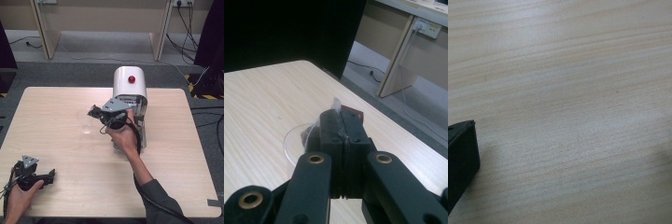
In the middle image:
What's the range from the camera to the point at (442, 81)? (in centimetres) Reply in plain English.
In this image, the depth of the point at (442, 81) is roughly 143 cm.
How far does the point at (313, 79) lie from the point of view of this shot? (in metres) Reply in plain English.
The depth of the point at (313, 79) is 0.50 m.
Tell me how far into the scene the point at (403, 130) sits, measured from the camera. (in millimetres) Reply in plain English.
The point at (403, 130) sits 432 mm from the camera.
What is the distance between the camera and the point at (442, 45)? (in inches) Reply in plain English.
The point at (442, 45) is at a depth of 53 in.
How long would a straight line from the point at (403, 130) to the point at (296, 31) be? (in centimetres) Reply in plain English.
The 3D distance between the point at (403, 130) and the point at (296, 31) comes to 75 cm.
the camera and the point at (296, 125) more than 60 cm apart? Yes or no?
No.
